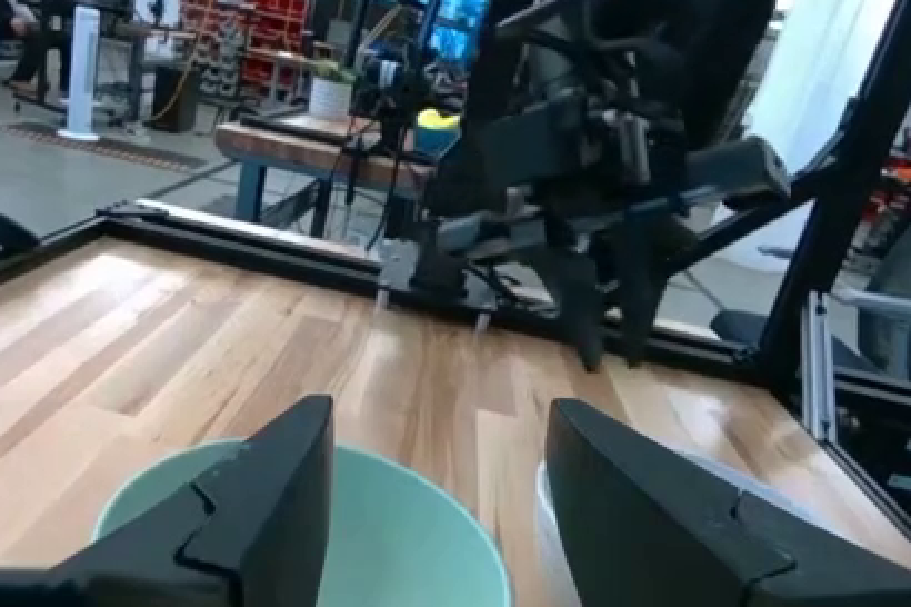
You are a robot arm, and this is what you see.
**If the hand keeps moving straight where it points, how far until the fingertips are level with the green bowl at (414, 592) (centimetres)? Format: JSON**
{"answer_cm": 14.1}

